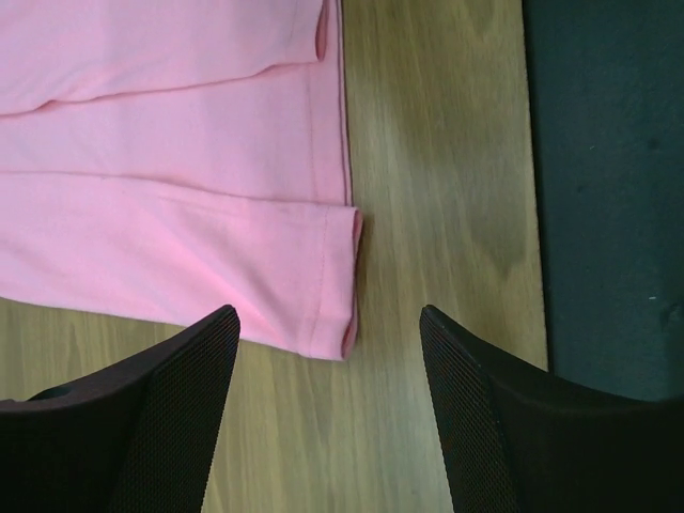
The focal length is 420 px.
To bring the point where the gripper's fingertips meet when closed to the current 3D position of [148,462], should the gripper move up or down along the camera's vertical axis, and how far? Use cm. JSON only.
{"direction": "down", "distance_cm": 2.2}

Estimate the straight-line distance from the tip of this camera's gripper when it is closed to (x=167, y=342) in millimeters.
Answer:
58

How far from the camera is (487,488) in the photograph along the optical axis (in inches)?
3.07

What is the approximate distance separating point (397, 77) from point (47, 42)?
0.910 ft

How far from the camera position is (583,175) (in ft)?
0.542

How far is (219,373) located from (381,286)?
99 millimetres

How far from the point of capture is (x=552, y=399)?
2.67 inches

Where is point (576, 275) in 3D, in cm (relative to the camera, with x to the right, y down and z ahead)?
(9.3, 0.5, 16.7)

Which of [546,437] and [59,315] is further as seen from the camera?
[59,315]

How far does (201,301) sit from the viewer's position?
9.86 inches

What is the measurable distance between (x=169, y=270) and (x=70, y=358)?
4.81 inches

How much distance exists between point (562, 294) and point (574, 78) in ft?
0.285

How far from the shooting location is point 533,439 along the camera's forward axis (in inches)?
2.30

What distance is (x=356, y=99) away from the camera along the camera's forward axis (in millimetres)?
205

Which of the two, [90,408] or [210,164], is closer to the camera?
[90,408]

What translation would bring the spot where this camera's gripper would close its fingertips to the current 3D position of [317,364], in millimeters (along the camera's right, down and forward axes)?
(-8, 37, 69)

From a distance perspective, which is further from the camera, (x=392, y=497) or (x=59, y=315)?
(x=59, y=315)

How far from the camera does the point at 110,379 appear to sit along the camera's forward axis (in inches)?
3.22

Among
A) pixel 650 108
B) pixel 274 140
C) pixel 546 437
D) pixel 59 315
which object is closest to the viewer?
pixel 546 437

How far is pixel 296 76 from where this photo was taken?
0.720 ft

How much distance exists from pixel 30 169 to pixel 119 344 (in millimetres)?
159

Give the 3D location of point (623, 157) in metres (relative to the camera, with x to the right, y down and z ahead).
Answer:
(0.107, -0.040, 0.159)

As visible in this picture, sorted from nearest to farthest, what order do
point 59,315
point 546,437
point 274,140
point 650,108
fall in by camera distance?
point 546,437, point 650,108, point 274,140, point 59,315

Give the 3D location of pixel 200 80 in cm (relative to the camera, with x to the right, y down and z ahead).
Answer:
(-8.6, -10.8, 24.7)

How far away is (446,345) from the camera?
108mm

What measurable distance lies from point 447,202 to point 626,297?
0.263ft

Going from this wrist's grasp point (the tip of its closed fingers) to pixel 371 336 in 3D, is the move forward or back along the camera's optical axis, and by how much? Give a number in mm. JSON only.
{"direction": "forward", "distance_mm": 56}
